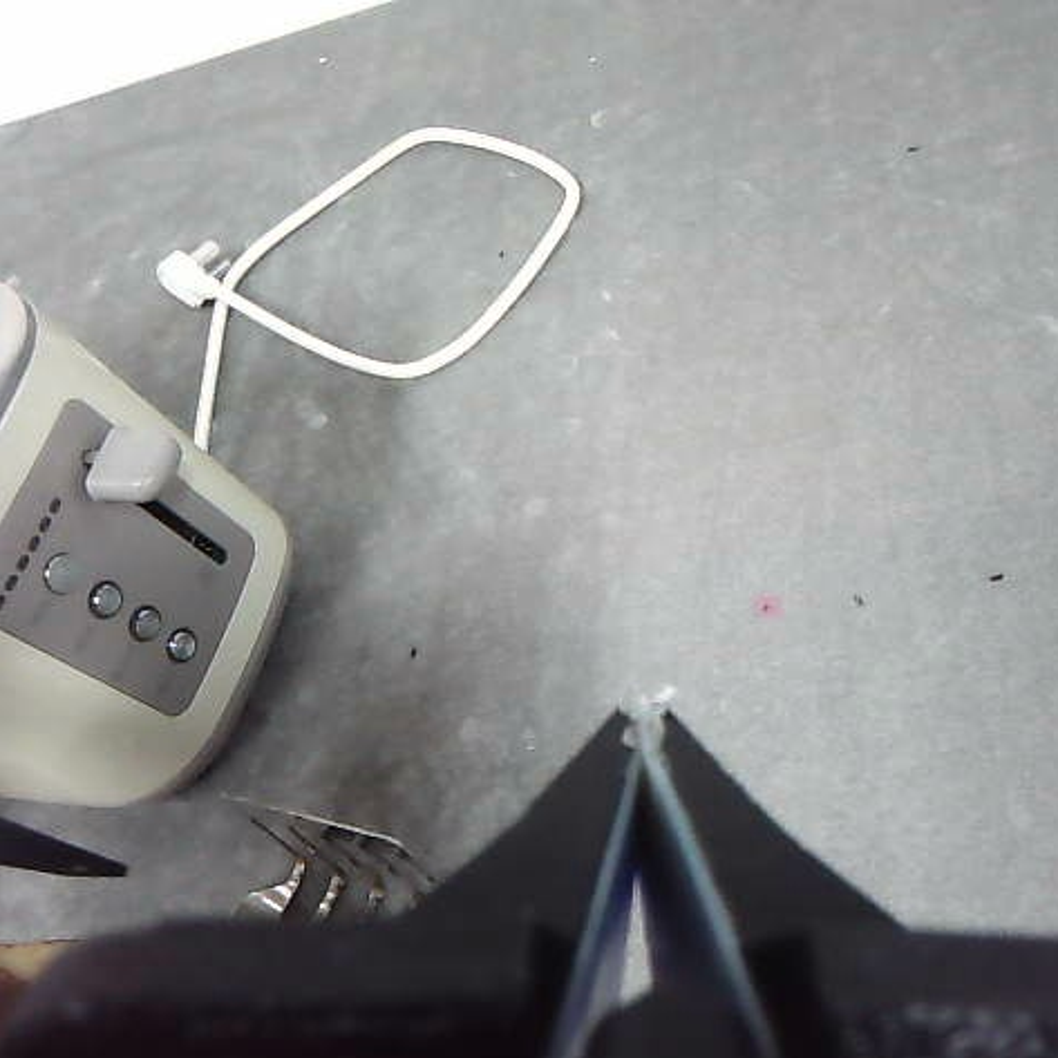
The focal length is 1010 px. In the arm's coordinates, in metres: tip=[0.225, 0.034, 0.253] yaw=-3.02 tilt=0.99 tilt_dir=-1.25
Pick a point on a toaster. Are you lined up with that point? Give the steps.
Toaster: pixel (83, 607)
Going straight down, the gripper lands at: (869, 1014)
Gap right in the picture ~ -0.247 m
Gap up in the picture ~ 0.123 m
Picture right, in the arm's axes = (cos(yaw), sin(yaw)) = (cos(-3.02), sin(-3.02)) = (-0.993, -0.121)
Picture up, in the arm's axes = (-sin(yaw), cos(yaw)) = (0.121, -0.993)
Move = gap right * picture right + gap up * picture up = -0.247 * (-0.993, -0.121) + 0.123 * (0.121, -0.993) = (0.260, -0.092) m
New position = tip + move = (0.225, 0.034) + (0.260, -0.092) = (0.485, -0.058) m
Length of the move = sqrt(0.260**2 + (-0.092)**2) = 0.276 m
Lined up (within 0.02 m)? 0.276 >= 0.02, so no
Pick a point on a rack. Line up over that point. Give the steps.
Rack: pixel (332, 860)
Going straight down, the gripper lands at: (869, 1014)
Gap right in the picture ~ -0.205 m
Gap up in the picture ~ 0.062 m
Picture right, in the arm's axes = (cos(yaw), sin(yaw)) = (cos(-3.02), sin(-3.02)) = (-0.993, -0.121)
Picture up, in the arm's axes = (-sin(yaw), cos(yaw)) = (0.121, -0.993)
Move = gap right * picture right + gap up * picture up = -0.205 * (-0.993, -0.121) + 0.062 * (0.121, -0.993) = (0.211, -0.037) m
New position = tip + move = (0.225, 0.034) + (0.211, -0.037) = (0.436, -0.003) m
Length of the move = sqrt(0.211**2 + (-0.037)**2) = 0.214 m
Already lined up (within 0.02 m)? 0.214 >= 0.02, so no
